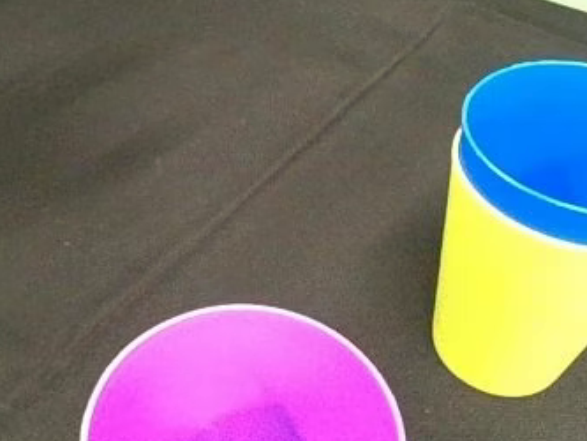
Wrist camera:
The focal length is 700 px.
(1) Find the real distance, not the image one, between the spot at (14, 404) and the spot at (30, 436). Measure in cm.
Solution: Best guess: 1.4 centimeters.
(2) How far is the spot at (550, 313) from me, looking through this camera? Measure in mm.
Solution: 198 millimeters, roughly.
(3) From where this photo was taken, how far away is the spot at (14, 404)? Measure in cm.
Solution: That's 22.5 centimeters.
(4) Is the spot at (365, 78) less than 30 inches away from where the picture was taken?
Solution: Yes
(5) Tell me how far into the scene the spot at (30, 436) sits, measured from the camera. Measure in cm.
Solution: Maybe 21.7 centimeters.
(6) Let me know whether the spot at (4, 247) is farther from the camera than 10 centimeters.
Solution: Yes
